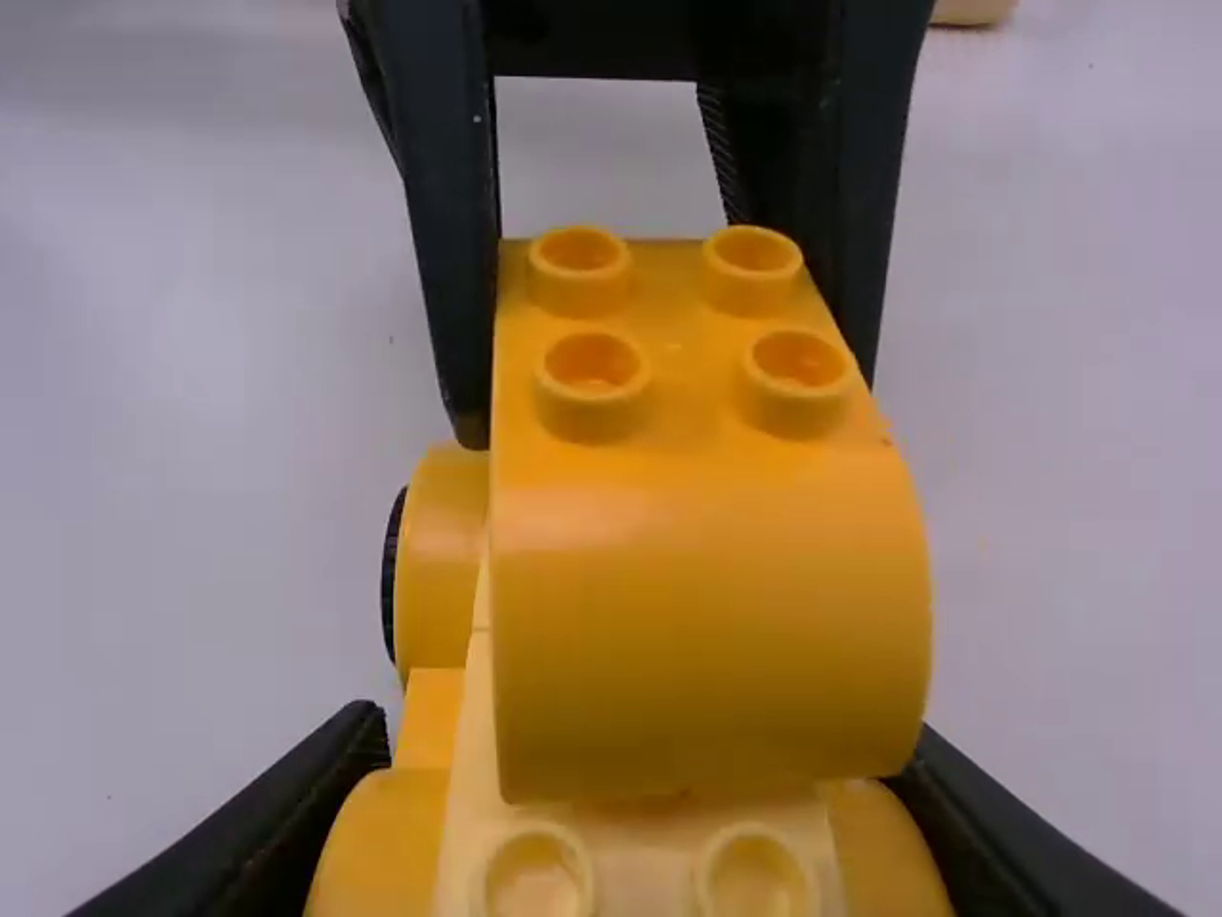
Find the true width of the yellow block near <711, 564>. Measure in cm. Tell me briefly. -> Something like 3.3 centimetres.
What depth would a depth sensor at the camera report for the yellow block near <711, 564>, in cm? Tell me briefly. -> That's 5.4 centimetres.
